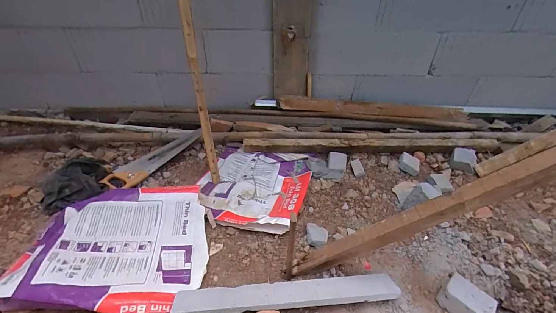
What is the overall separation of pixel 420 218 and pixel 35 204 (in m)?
1.255

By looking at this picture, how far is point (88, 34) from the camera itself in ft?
3.982

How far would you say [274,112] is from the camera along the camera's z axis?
134.2 cm

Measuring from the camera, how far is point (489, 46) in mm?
1228

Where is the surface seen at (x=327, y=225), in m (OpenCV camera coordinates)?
(0.170, 0.239, 0.965)

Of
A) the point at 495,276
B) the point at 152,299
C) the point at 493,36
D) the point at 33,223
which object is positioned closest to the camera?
the point at 152,299

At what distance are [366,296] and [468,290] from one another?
0.862 feet

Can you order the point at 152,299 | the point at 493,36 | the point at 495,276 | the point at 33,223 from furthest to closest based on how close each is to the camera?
the point at 493,36
the point at 33,223
the point at 495,276
the point at 152,299

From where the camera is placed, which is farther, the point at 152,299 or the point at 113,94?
the point at 113,94

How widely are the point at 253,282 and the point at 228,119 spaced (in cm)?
78.0

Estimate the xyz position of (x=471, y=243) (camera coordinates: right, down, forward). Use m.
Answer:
(0.633, 0.285, 0.908)

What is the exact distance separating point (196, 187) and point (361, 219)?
59.7cm

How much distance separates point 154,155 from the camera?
116.2 cm

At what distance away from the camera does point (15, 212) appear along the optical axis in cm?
97.0

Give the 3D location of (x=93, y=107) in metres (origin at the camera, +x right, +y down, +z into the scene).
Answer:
(-0.919, -0.243, 1.386)

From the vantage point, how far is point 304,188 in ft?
3.497

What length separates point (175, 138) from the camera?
1240mm

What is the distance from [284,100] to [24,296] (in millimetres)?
1080

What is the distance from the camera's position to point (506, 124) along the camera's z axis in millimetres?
1431

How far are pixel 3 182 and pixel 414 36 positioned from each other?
1.758m

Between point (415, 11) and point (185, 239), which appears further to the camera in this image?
point (415, 11)

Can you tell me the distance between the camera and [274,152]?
1.209 metres
